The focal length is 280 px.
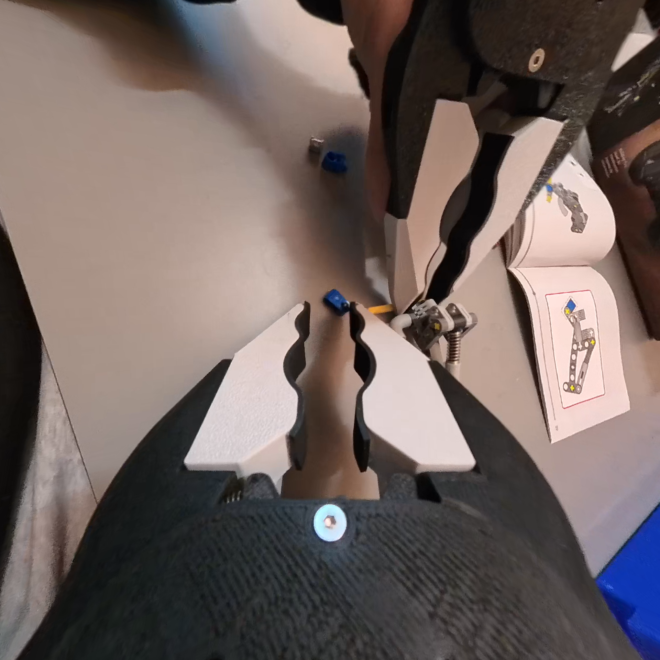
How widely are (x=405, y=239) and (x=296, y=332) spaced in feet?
0.220

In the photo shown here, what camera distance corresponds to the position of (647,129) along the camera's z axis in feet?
0.803

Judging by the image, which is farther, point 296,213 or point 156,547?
point 296,213

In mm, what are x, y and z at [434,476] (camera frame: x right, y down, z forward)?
(23, 32, 61)

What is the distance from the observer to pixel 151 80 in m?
0.148

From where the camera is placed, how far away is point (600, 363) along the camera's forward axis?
0.752ft

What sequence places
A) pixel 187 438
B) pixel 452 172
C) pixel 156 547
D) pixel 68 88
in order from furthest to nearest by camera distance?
pixel 68 88
pixel 452 172
pixel 187 438
pixel 156 547

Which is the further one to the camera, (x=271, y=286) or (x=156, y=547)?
(x=271, y=286)

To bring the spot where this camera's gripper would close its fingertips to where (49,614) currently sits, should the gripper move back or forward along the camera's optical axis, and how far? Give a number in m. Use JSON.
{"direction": "back", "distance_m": 0.110}

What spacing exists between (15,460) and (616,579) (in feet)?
1.159

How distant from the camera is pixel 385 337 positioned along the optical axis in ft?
0.344

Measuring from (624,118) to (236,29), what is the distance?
13.51 inches

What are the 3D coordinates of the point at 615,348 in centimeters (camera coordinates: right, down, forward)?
(24.3, 1.5, 23.6)

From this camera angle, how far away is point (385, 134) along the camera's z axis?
0.345 feet

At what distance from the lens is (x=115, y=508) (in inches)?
2.16

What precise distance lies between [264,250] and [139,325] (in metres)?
0.071

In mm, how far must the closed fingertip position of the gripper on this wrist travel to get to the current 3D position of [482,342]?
119

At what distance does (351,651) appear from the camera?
0.037 meters

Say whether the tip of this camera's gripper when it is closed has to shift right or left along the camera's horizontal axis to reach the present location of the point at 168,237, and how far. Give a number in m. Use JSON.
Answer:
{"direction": "left", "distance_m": 0.081}

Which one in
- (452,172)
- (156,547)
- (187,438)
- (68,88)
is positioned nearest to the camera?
(156,547)

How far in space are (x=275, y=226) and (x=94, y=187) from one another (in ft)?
0.280

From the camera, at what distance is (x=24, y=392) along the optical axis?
0.118 m

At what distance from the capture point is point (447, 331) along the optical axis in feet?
0.462

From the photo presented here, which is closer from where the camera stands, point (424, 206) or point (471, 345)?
point (424, 206)

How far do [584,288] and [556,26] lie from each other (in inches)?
8.07

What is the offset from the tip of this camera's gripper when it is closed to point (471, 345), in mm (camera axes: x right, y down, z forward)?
(99, 26, 41)

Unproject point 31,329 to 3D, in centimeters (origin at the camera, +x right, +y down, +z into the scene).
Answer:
(-12.9, 0.0, 11.9)
